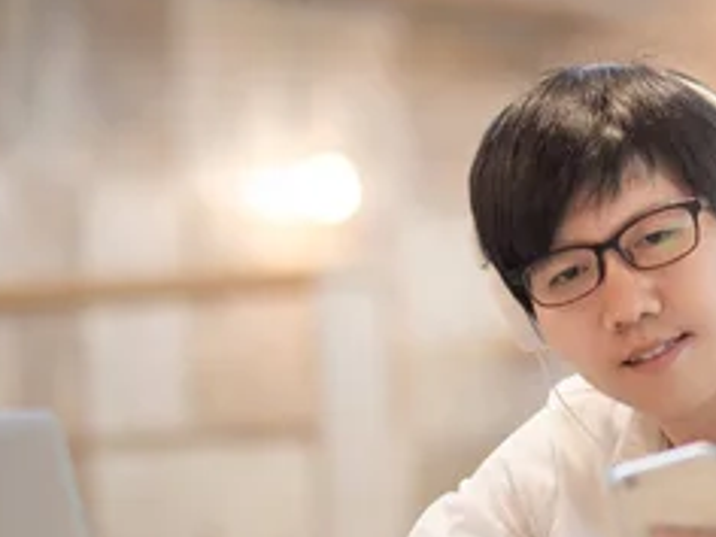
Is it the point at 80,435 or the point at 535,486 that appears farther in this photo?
the point at 80,435

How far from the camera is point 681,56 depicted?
1015 cm

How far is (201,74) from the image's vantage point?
28.3 feet

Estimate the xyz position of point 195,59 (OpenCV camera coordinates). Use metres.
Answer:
(-0.53, -0.69, 8.63)

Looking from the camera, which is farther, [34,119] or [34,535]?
[34,119]

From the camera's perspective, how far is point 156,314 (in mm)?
8521

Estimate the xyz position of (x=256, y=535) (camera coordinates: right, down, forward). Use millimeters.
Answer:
(-302, 796, 7823)

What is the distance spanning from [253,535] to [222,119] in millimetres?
1545

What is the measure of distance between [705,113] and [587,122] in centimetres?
12

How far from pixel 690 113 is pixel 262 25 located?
6.68 metres

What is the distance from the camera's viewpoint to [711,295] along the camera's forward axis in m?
2.19

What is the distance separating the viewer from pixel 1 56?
810 centimetres

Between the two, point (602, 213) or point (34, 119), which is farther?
point (34, 119)

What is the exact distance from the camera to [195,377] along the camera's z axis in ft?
28.1

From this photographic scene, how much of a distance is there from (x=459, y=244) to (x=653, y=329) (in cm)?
730

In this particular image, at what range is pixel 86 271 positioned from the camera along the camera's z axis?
8.29 metres

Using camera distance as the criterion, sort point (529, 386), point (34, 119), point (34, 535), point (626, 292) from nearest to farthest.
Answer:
1. point (34, 535)
2. point (626, 292)
3. point (34, 119)
4. point (529, 386)

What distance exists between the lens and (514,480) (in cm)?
247

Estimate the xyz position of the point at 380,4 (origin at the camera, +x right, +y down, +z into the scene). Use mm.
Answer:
(81, -934, 9282)

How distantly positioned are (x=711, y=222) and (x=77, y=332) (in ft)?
20.2

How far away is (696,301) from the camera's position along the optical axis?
7.16 feet

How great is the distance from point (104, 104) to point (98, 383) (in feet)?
2.90

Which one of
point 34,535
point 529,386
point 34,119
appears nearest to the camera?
point 34,535
